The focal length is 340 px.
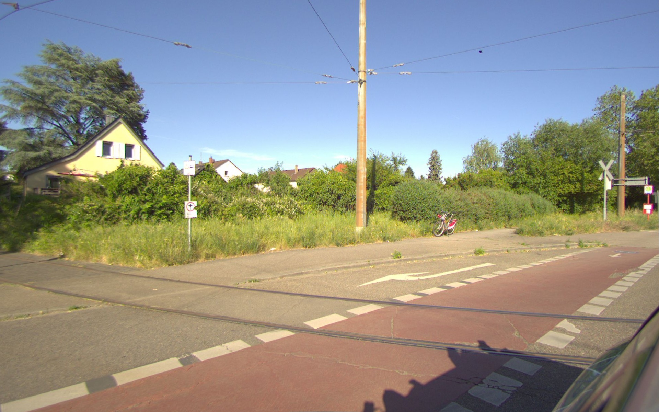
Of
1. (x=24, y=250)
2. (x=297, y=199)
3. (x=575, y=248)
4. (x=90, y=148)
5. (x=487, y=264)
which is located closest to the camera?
(x=487, y=264)

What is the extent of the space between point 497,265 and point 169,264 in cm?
826

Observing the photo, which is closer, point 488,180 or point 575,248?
point 575,248

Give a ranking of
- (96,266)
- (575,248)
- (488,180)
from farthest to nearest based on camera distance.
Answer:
(488,180), (575,248), (96,266)

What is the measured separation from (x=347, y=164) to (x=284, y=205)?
331 inches

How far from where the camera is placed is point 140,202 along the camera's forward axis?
12.2 m

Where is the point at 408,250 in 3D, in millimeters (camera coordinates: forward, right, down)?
(10671, 2609, 1462)

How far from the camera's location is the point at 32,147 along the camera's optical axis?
3416 cm

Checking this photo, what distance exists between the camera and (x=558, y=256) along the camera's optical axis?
10783 mm

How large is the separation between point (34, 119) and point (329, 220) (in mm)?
42031

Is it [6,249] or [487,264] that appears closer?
[487,264]

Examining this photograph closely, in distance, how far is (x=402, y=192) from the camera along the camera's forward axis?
16.5 metres

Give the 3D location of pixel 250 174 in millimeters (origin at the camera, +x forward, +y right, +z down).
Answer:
(21728, -4782, -1679)

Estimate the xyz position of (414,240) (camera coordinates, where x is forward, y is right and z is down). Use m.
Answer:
(13.19, 3.45, 1.43)

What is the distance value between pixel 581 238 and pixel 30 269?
20476 mm

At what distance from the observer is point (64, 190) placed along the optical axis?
12.4m

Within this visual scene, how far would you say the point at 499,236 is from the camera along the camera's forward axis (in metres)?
15.5

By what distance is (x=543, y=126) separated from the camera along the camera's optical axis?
36.8m

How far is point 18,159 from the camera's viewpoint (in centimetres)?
3196

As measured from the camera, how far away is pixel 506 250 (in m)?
11.8

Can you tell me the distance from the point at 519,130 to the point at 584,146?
6137mm

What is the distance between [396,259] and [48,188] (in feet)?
87.3
